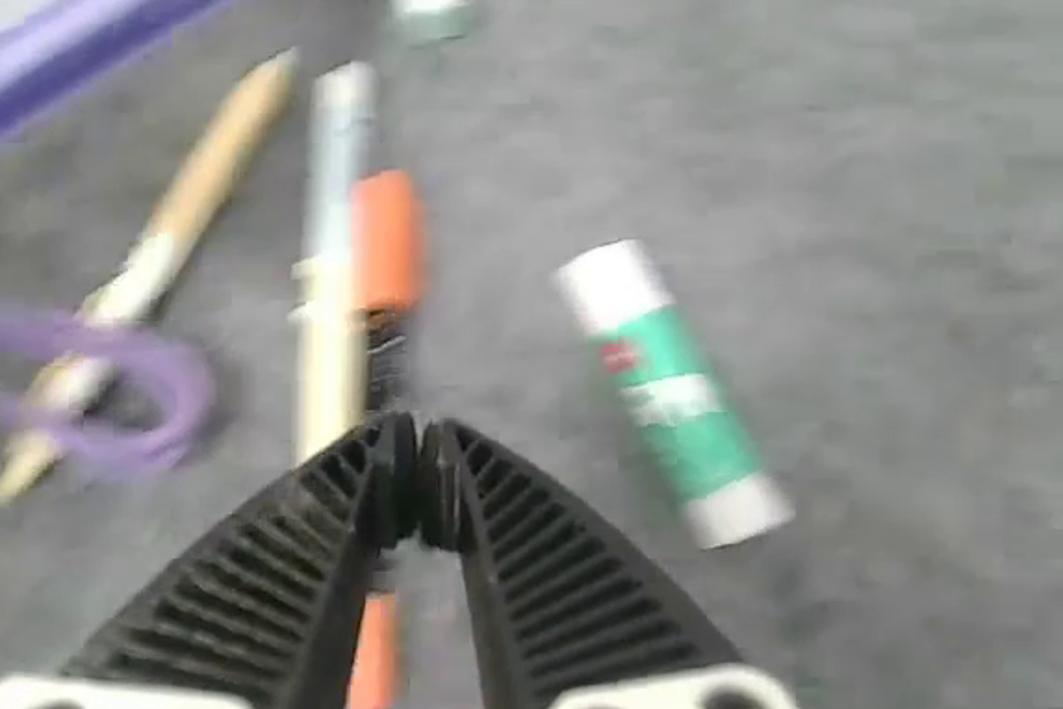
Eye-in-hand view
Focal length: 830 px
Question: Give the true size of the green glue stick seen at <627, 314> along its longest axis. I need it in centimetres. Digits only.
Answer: 8.8

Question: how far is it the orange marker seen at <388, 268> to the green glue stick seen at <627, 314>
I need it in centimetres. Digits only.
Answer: 6.8

